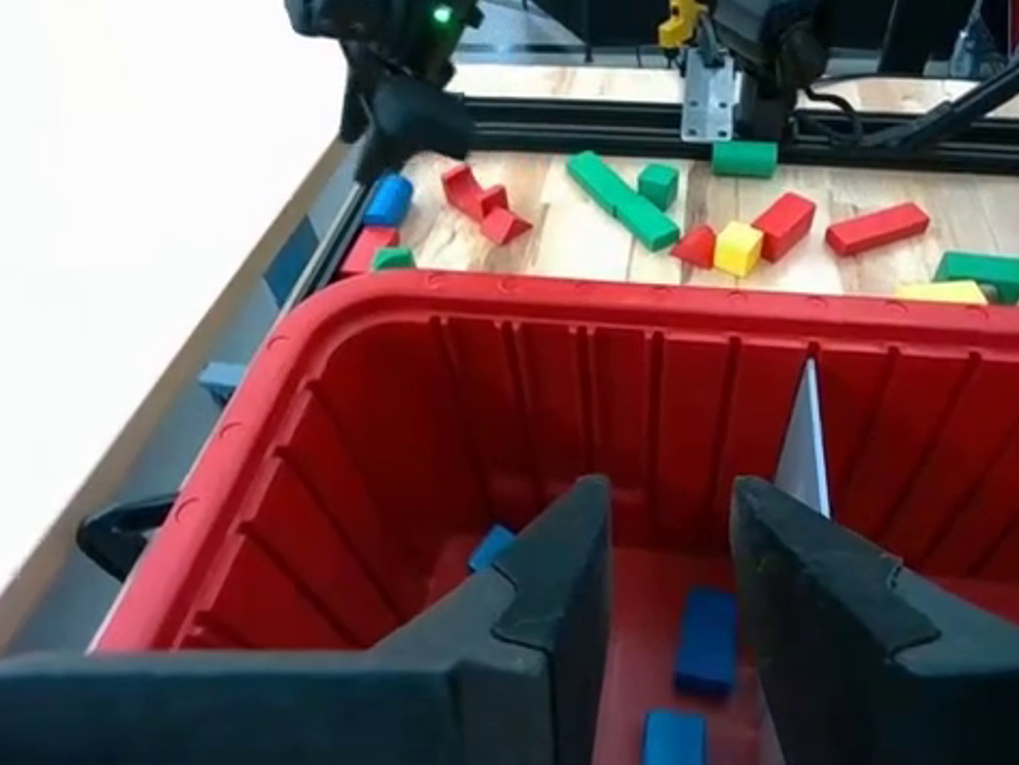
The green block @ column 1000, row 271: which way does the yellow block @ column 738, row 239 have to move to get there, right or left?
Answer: right
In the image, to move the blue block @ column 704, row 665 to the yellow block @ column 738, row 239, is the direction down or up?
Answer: up
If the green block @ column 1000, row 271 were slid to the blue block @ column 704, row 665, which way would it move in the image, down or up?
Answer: down
